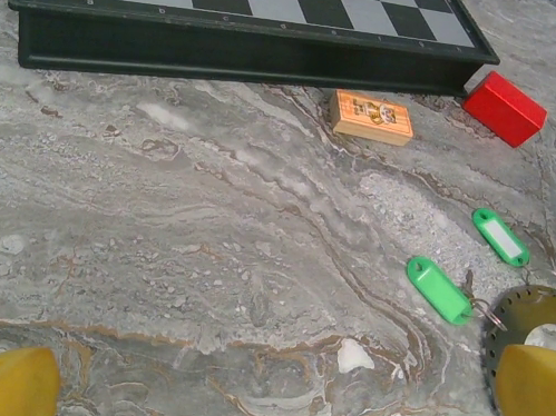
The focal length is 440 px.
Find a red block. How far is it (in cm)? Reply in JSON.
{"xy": [495, 102], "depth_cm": 36.5}
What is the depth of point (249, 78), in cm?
30.8
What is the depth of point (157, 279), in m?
0.219
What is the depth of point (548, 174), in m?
0.379
